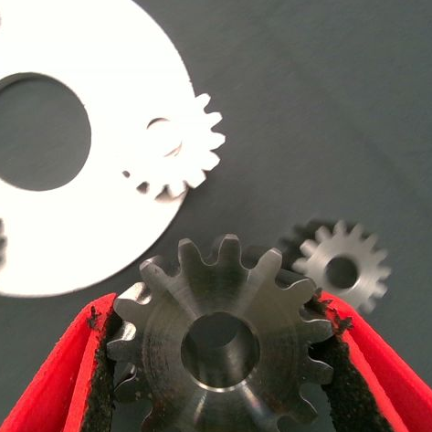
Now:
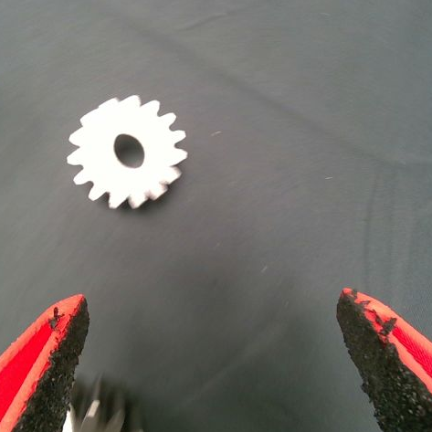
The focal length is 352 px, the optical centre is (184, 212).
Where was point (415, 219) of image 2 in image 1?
out of view
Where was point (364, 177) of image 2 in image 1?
out of view
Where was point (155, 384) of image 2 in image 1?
out of view
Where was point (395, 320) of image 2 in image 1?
on the gripper
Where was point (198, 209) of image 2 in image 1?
hidden
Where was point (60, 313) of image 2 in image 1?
on the gripper
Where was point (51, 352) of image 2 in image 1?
on the gripper
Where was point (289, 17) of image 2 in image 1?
out of view
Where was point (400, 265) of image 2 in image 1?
out of view
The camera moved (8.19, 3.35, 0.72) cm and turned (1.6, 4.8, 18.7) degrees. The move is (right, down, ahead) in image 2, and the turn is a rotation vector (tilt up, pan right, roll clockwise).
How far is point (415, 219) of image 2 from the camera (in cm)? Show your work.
Match in image 1: out of view, so can't triangulate
Estimated depth ≈ 18.7 cm
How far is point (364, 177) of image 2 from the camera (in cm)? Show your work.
Match in image 1: out of view, so can't triangulate
Estimated depth ≈ 18.4 cm
